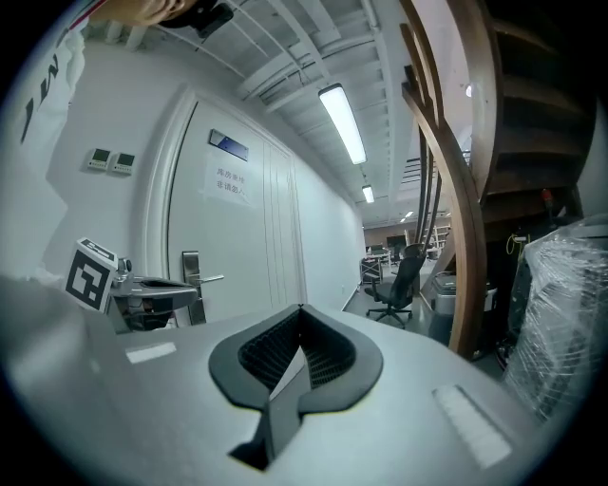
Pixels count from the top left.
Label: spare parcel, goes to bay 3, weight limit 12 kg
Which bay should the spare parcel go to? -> Bay 3
I'm trying to tell which is farther from the camera, the lock plate located at [193, 278] or point [285, 163]. -> Point [285, 163]
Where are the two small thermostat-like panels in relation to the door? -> They are on the wall to the left of the door.
In the actual world, point [346, 214] is how far from the lock plate located at [193, 278]? -> 276 centimeters
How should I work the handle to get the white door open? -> Press the lever down, then push or pull gently
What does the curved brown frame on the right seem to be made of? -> Wood
